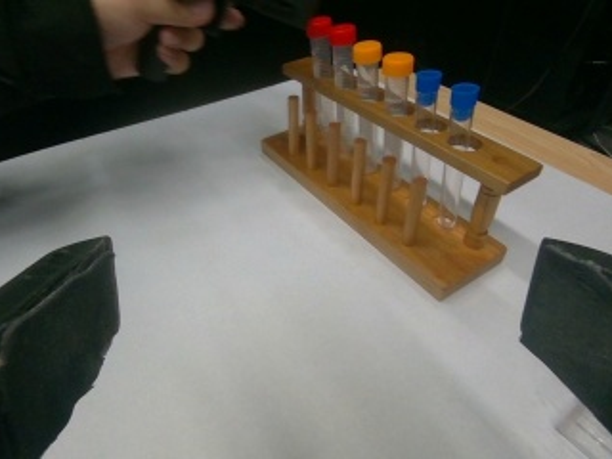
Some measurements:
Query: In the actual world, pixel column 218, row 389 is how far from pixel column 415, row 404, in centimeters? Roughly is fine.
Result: about 11 cm
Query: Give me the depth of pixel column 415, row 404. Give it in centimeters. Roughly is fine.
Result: about 24 cm
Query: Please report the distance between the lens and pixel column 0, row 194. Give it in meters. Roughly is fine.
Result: about 0.39 m
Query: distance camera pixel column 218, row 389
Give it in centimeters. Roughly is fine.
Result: about 24 cm
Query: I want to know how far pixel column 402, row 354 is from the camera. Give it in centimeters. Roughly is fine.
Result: about 26 cm
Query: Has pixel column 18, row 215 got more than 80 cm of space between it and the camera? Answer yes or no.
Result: no
